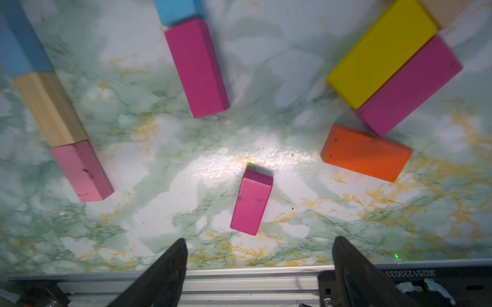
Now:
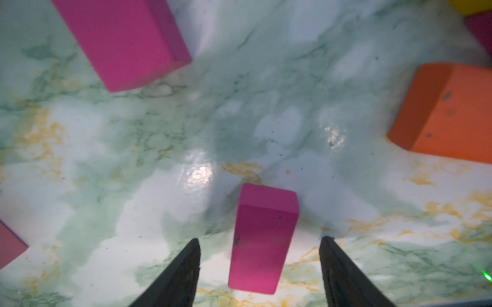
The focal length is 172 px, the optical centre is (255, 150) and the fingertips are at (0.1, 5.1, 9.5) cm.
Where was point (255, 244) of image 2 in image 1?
[248, 202]
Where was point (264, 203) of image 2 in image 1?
[255, 179]
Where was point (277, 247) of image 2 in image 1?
[259, 205]
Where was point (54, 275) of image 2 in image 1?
[122, 212]
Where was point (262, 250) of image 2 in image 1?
[251, 206]
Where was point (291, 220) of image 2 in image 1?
[268, 190]
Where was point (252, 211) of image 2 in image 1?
[248, 183]
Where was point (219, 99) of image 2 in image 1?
[239, 125]
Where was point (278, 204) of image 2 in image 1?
[262, 182]
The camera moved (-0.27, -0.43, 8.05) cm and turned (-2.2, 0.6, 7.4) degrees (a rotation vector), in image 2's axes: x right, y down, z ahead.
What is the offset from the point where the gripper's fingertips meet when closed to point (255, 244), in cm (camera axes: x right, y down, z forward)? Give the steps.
Match in image 1: (248, 202)
Lens distortion: small
Without the rotation = (248, 202) rotated by (2.2, -0.6, -7.4) degrees = (253, 195)
Disparity in y = 195 − 244 = -49 px
Pixels from centre = 195 − 150 = 45 px
Depth = (focal length × move down − pixels from centre × move ahead) ÷ disparity = (172 × (-0.43) − 45 × 8.05) ÷ (-49) = (-73.96 − 362.25) ÷ (-49) = -436.21 ÷ (-49) = 8.9 cm
Right of the camera ≈ 0.0 cm
Down from the camera ≈ 4.6 cm
From the fingertips = (right, down, depth) − fingertips = (0.0, 4.6, 8.9) − (0.1, 5.1, 9.5) = (-0.1, -0.5, -0.6) cm
If I closed now, would that point be between the fingertips? yes
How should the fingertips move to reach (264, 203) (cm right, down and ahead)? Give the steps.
Match in image 1: (255, 179)
Lens distortion: small
Without the rotation = (255, 179) rotated by (2.2, -0.6, -7.4) degrees = (256, 172)
Disparity in y = 172 − 203 = -31 px
Pixels from centre = 172 − 150 = 22 px
Depth = (focal length × move down − pixels from centre × move ahead) ÷ disparity = (172 × (-0.43) − 22 × 8.05) ÷ (-31) = (-73.96 − 177.1) ÷ (-31) = -251.06 ÷ (-31) = 8.1 cm
Right of the camera ≈ 0.4 cm
Down from the camera ≈ 2.3 cm
From the fingertips = (right, down, depth) − fingertips = (0.4, 2.3, 8.1) − (0.1, 5.1, 9.5) = (0.3, -2.8, -1.4) cm
If I closed now, would that point be between the fingertips? no
